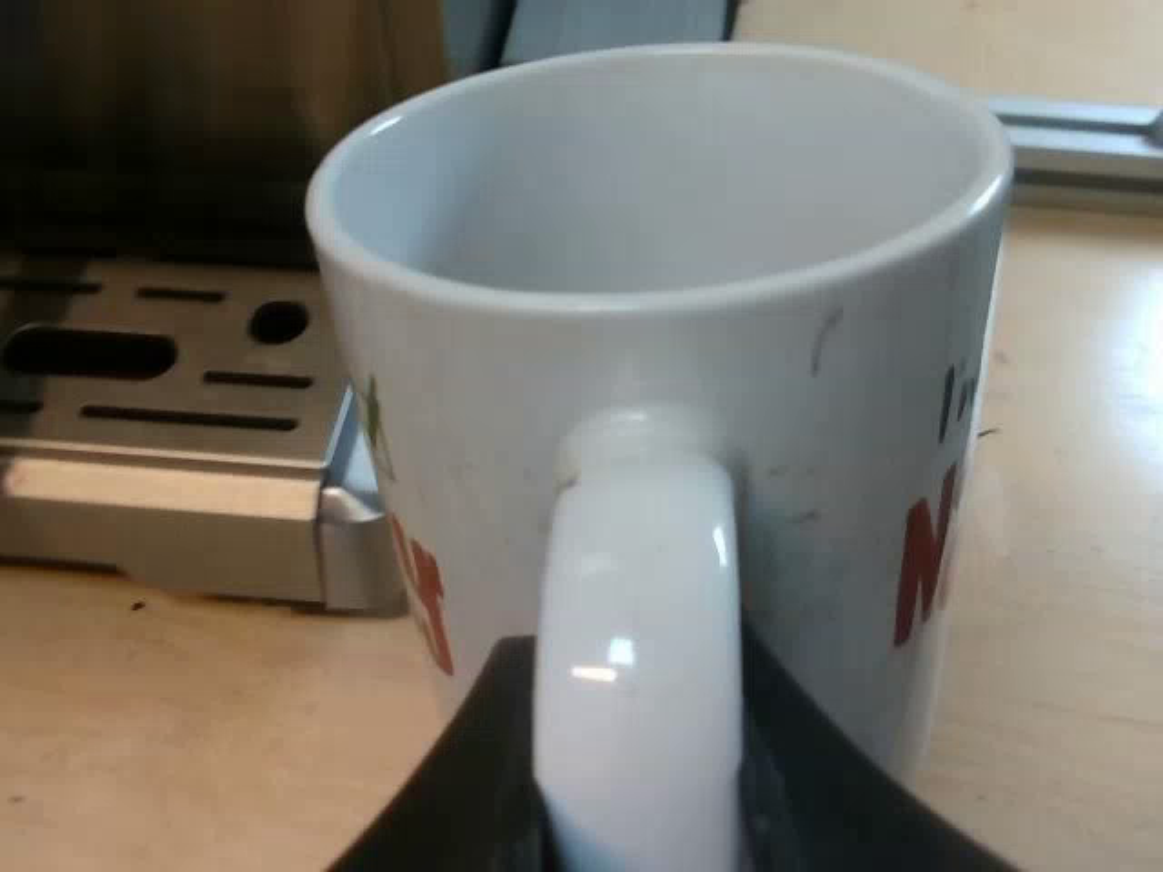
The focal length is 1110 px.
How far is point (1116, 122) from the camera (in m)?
0.445
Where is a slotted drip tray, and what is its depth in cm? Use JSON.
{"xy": [184, 449], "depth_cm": 32.7}
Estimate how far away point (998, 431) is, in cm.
40.0
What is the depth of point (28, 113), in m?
0.369
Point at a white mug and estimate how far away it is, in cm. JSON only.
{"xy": [724, 436], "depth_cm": 11.1}
